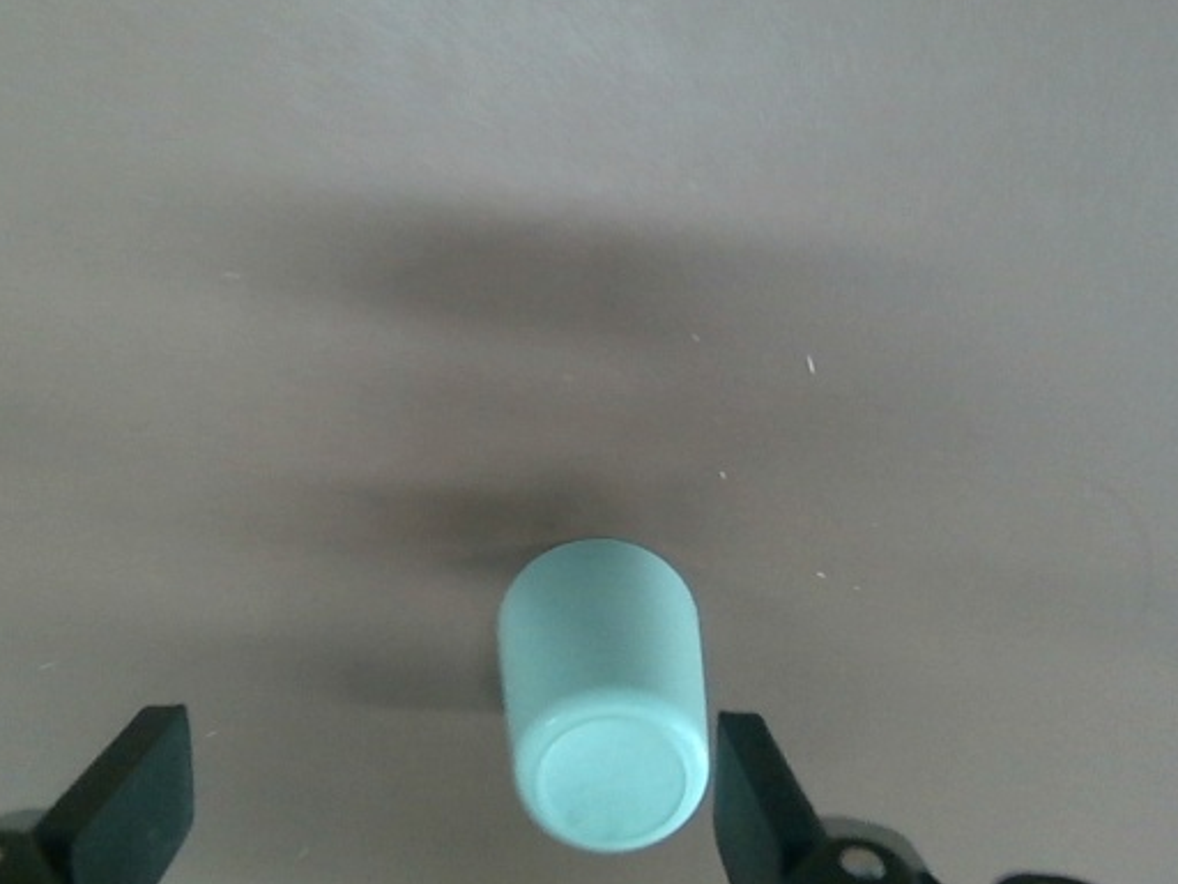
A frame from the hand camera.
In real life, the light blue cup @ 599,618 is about 10.0 cm long.
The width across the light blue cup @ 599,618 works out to 6.3 cm.
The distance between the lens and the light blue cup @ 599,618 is 28.5 cm.
